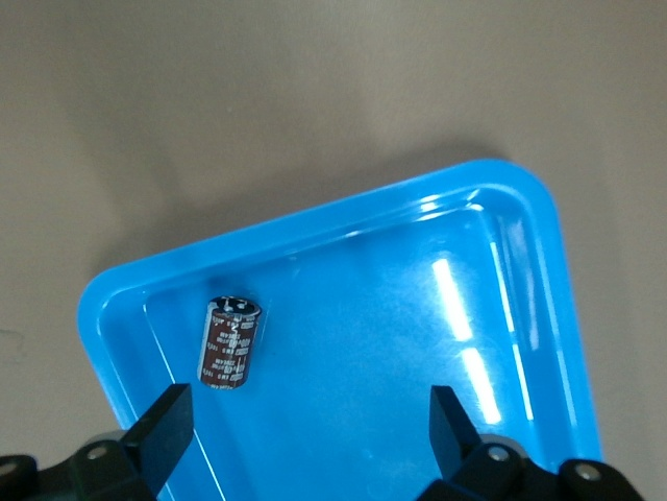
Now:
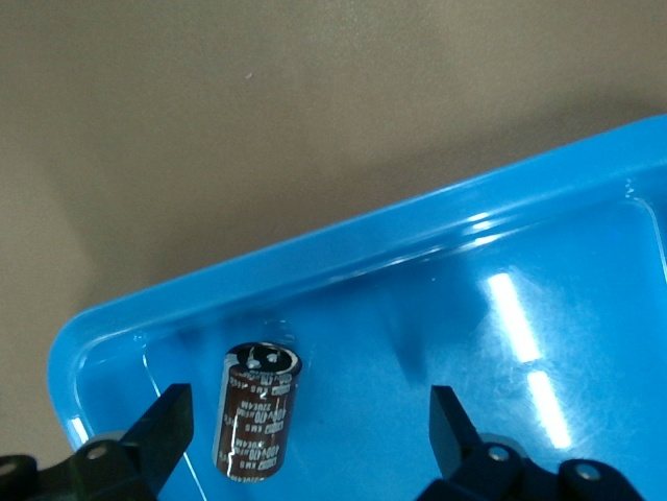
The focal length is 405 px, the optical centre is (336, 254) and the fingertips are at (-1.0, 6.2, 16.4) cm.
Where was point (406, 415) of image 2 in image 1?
[333, 349]
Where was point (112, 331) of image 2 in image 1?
[126, 286]
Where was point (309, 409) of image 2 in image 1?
[266, 343]
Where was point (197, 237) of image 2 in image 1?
[187, 220]
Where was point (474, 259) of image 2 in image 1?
[377, 241]
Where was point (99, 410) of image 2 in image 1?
[114, 343]
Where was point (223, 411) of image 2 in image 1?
[207, 340]
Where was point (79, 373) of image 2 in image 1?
[101, 315]
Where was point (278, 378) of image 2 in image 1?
[246, 317]
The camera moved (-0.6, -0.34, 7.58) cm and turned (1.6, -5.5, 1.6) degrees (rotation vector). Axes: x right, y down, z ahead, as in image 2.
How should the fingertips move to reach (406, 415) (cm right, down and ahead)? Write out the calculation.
Same point in image 1: (333, 349)
Lens distortion: small
Corrected for the turn = (333, 349) rotated by (-1.6, 5.5, -1.6) degrees = (375, 361)
Disparity in y = 361 − 415 = -54 px
Pixels from centre = 361 − 254 = 107 px
Depth = (focal length × move down − pixels from centre × move ahead) / disparity = (405 × (-0.34) − 107 × 7.58) / (-54) = (-137.7 − 811.06) / (-54) = -948.76 / (-54) = 17.6 cm
Right of the camera = (x − centre x) × depth / focal length = (406 − 336) × 17.6 / 405 = 3.0 cm
Down from the camera = (y − centre y) × depth / focal length = (415 − 254) × 17.6 / 405 = 7.0 cm
From the fingertips = (right, down, depth) − fingertips = (3.0, 7.0, 17.6) − (-1.0, 6.2, 16.4) = (4.0, 0.8, 1.2) cm
If I closed now, would that point be between the fingertips? maybe
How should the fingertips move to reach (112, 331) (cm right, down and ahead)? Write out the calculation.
Same point in image 1: (126, 286)
Lens distortion: small
Corrected for the turn = (126, 286) rotated by (-1.6, 5.5, -1.6) degrees = (174, 301)
Disparity in x = 174 − 112 = 62 px
Pixels from centre = 174 − 336 = -162 px
Depth = (focal length × move right − pixels from centre × move ahead) / disparity = (405 × (-0.6) − (-162) × 7.58) / 62 = (-243 − (-1227.96)) / 62 = 984.96 / 62 = 15.9 cm
Right of the camera = (x − centre x) × depth / focal length = (112 − 336) × 15.9 / 405 = -8.8 cm
Down from the camera = (y − centre y) × depth / focal length = (331 − 254) × 15.9 / 405 = 3.0 cm
From the fingertips = (right, down, depth) − fingertips = (-8.8, 3.0, 15.9) − (-1.0, 6.2, 16.4) = (-7.8, -3.2, -0.5) cm
If I closed now, would that point be between the fingertips? no
